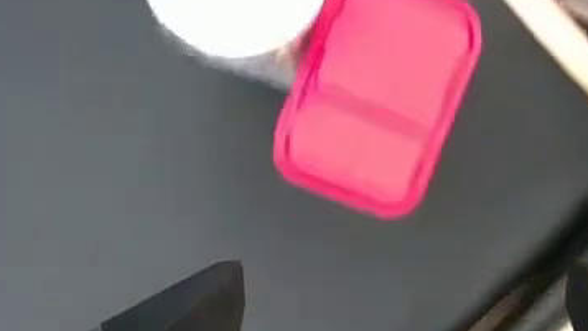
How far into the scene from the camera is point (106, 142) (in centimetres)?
24.0

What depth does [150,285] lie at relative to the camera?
0.804ft

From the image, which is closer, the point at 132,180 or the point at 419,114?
the point at 419,114

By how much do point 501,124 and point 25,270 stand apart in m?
0.223

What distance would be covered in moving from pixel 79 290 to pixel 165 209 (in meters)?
0.053

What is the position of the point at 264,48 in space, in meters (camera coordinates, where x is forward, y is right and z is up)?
(0.134, -0.007, 0.028)

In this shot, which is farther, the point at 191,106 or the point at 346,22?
the point at 191,106

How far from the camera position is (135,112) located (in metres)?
0.239

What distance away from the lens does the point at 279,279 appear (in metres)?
0.245

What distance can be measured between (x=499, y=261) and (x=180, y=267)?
14.9cm

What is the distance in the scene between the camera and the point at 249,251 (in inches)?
9.61

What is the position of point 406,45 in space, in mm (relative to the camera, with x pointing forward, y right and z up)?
(151, 32, 34)

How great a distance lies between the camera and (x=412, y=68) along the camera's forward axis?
0.152 meters

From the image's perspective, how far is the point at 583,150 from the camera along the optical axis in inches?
9.49

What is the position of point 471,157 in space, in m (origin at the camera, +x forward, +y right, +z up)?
(0.241, 0.082, 0.004)

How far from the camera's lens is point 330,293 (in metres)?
0.246

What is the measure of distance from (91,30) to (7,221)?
0.294 feet

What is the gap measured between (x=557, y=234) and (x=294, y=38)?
180mm

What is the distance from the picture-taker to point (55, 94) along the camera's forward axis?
23.8 cm

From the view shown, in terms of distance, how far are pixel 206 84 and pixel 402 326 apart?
0.143m

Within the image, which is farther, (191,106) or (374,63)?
(191,106)
